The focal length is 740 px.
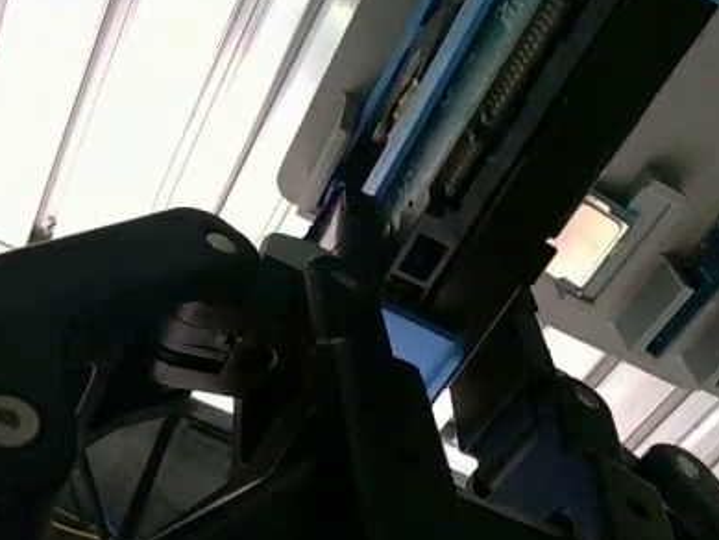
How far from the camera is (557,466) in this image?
10.2 cm

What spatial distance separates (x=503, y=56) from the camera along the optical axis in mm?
115

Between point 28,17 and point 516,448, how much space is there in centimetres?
23.6

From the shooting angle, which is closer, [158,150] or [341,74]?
[341,74]

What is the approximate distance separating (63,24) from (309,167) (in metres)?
0.099

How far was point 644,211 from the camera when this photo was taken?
270 millimetres

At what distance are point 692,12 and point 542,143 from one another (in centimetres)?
2.6

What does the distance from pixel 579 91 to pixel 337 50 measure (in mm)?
165

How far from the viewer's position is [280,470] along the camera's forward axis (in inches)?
3.27

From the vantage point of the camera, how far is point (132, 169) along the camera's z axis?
11.39 inches

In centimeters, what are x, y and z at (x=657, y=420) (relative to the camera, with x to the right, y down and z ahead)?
(14.1, 7.1, 34.0)

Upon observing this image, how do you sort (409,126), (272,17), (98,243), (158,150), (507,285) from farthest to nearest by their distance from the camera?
1. (158,150)
2. (272,17)
3. (409,126)
4. (507,285)
5. (98,243)

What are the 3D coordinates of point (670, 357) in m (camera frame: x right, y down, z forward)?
(0.133, 0.038, 0.309)

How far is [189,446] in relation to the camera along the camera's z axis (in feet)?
4.666

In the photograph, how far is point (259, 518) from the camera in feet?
0.243

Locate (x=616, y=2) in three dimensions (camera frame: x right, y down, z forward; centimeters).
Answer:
(3.4, -3.6, 9.9)

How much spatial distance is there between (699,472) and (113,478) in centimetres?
151.7

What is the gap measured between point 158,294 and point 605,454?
0.219 ft

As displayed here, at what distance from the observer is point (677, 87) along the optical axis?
25.6 centimetres

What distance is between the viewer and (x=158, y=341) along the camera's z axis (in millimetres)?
103

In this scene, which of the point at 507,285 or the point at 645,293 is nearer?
the point at 507,285

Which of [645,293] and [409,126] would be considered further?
[645,293]

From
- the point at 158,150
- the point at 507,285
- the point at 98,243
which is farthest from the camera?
the point at 158,150
